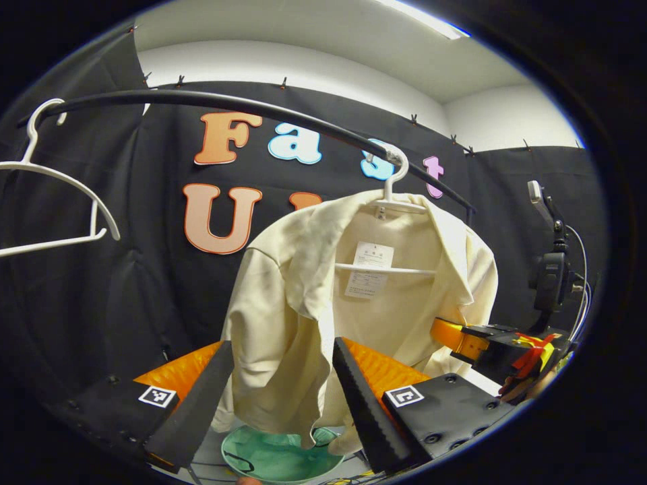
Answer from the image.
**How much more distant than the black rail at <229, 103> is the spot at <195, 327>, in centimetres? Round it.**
65

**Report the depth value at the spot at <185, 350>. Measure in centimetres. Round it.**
80

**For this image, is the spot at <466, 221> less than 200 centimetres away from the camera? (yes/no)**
Yes.

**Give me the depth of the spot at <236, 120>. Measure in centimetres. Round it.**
76

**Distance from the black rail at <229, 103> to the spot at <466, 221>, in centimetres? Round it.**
130

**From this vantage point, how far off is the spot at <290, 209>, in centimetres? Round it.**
82

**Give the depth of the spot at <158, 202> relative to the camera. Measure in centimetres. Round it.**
71

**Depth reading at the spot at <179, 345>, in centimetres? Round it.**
79

